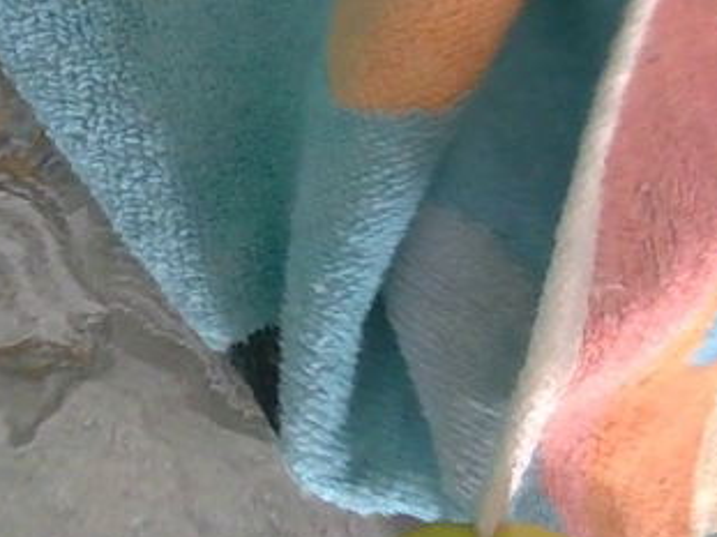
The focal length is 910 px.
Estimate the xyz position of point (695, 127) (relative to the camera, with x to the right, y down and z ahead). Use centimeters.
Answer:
(5.1, -2.1, 13.2)

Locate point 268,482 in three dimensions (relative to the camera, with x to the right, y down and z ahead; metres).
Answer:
(-0.015, 0.036, 0.158)

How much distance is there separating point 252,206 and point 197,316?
0.066 feet

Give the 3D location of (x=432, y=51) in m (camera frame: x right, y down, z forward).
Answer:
(0.009, -0.028, 0.114)

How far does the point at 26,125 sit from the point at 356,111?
0.053m

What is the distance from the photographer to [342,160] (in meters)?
0.119

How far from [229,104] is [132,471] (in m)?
0.060

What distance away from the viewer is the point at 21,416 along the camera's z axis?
5.58 inches

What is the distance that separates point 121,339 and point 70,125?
0.034m

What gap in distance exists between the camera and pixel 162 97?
13.2 cm

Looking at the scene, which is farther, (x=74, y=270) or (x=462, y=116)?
(x=74, y=270)

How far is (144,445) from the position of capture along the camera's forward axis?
0.489 feet

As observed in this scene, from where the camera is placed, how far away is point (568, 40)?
0.130 metres

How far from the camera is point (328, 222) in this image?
0.120m

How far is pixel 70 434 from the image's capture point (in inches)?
5.70

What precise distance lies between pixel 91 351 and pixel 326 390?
0.042m

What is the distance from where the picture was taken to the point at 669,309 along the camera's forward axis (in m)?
0.129

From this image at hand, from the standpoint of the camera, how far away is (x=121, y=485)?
0.486 feet

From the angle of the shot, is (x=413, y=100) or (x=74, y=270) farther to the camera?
(x=74, y=270)

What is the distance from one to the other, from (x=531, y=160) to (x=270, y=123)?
0.129 ft
